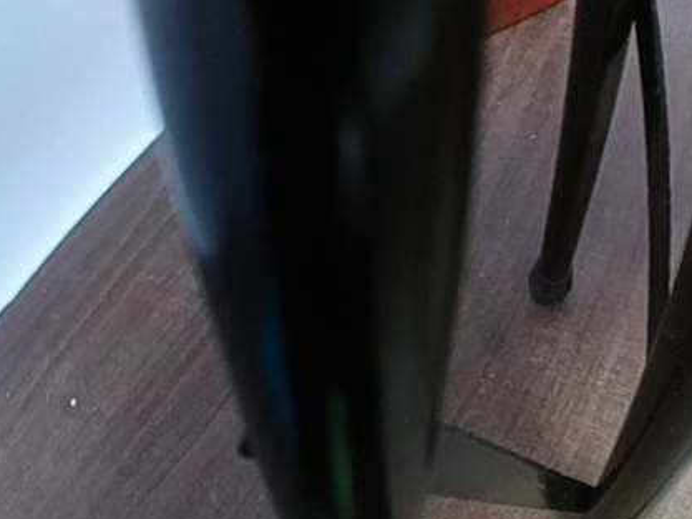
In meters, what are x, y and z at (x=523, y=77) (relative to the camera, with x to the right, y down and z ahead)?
(0.114, -0.118, 0.335)

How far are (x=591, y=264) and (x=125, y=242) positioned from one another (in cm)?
28.2

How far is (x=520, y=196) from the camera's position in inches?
10.74

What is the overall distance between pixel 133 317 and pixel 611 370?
9.82 inches

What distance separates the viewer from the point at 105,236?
364 millimetres

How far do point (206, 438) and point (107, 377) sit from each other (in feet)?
0.266

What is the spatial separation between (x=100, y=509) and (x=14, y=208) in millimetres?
252

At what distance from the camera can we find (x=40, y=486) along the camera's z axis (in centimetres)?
24.7

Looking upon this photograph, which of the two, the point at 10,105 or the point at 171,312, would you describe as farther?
the point at 10,105

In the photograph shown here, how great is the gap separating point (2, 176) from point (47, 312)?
11.6 centimetres

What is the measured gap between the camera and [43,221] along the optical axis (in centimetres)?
39.3

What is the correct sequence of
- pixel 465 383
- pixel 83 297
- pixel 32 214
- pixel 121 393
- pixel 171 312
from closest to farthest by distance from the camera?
1. pixel 465 383
2. pixel 121 393
3. pixel 171 312
4. pixel 83 297
5. pixel 32 214

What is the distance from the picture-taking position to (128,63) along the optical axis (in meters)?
0.423

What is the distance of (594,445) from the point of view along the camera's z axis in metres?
0.184

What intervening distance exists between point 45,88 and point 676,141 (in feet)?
1.402

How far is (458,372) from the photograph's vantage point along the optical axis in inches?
8.78

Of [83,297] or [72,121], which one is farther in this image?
[72,121]

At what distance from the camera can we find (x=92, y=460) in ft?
0.818

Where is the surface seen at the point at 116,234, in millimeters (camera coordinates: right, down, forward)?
(-157, -18, 361)

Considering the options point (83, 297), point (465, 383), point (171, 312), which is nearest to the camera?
point (465, 383)

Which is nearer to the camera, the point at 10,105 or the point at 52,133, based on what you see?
the point at 10,105

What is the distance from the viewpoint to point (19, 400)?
292 millimetres

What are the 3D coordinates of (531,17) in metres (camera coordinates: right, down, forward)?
(0.140, -0.184, 0.381)
